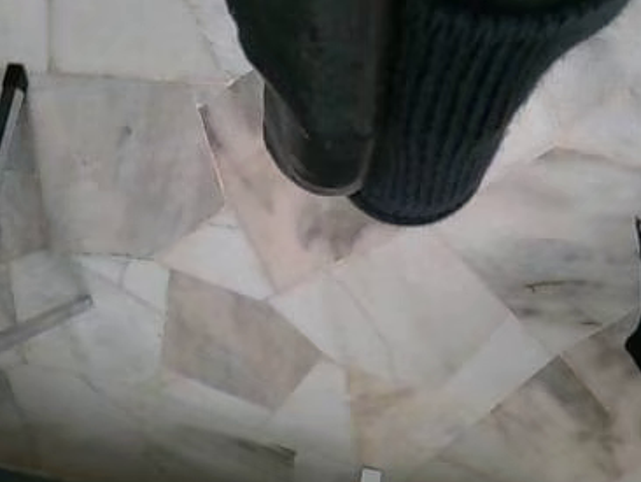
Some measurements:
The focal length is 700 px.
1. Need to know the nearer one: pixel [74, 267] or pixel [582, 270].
pixel [582, 270]
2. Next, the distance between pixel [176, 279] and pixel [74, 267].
0.168 m
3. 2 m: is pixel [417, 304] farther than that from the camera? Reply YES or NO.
NO
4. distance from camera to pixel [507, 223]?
0.956 m
